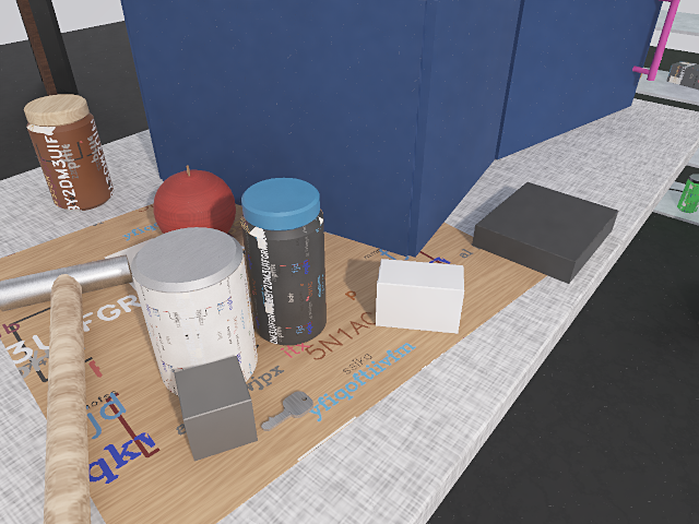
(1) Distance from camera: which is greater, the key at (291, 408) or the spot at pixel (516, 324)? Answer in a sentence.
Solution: For the key at (291, 408) versus the spot at pixel (516, 324), the deeper object is the spot at pixel (516, 324).
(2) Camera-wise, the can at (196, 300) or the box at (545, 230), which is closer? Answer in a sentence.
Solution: Between the can at (196, 300) and the box at (545, 230), the lens is nearest to the can.
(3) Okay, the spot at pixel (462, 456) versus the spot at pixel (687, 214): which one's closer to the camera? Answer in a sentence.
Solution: Of the spot at pixel (462, 456) and the spot at pixel (687, 214), the shallower in depth is the spot at pixel (462, 456).
